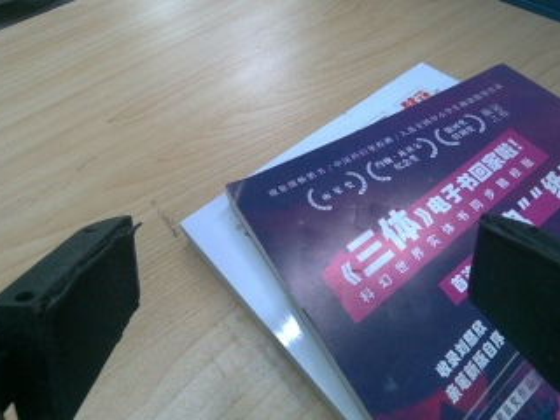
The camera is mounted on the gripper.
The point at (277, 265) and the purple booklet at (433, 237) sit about 6.7 cm from each other.
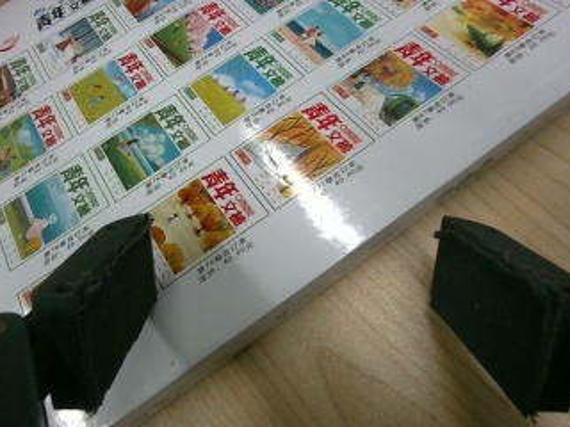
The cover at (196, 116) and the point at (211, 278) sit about 5.5 cm from each other.
